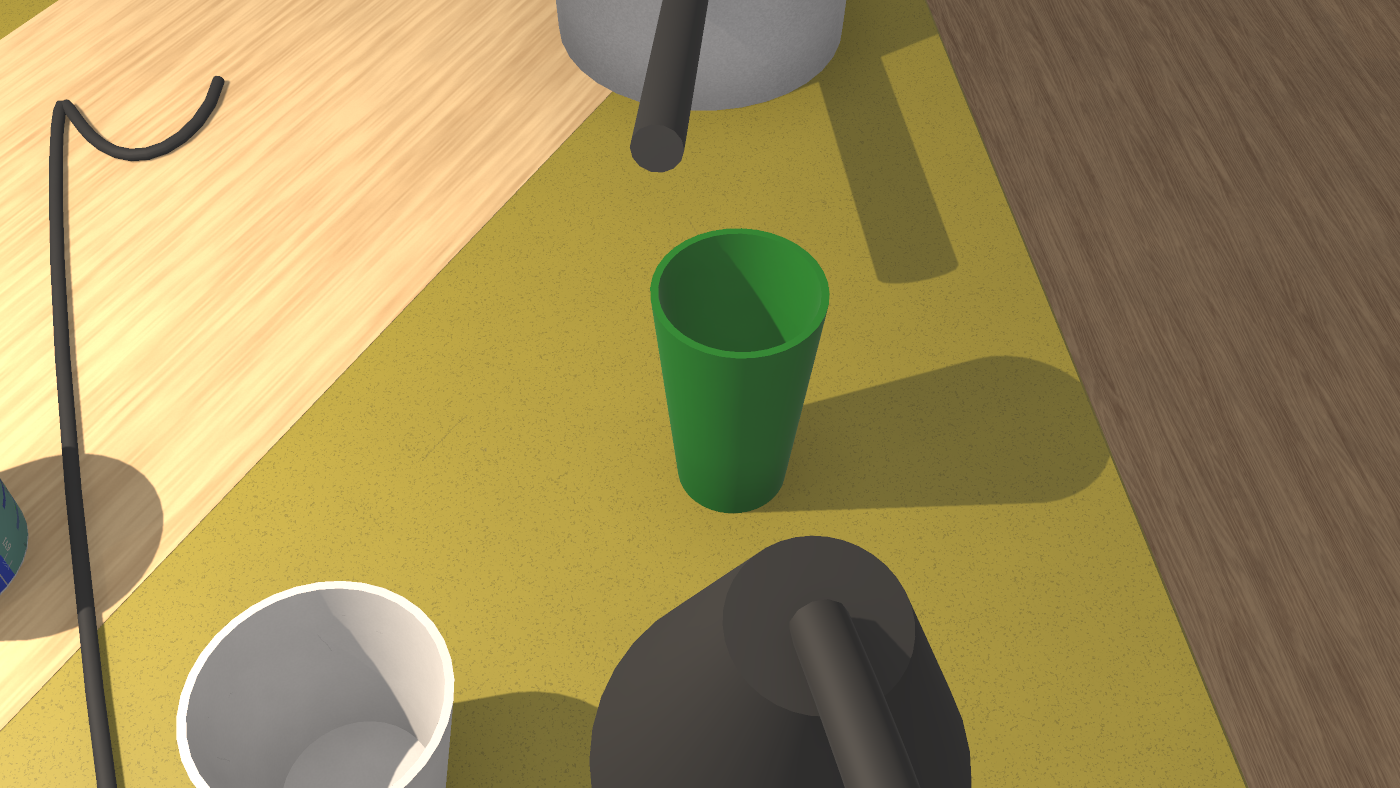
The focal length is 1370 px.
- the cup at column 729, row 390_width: 6 centimetres
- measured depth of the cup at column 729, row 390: 50 centimetres
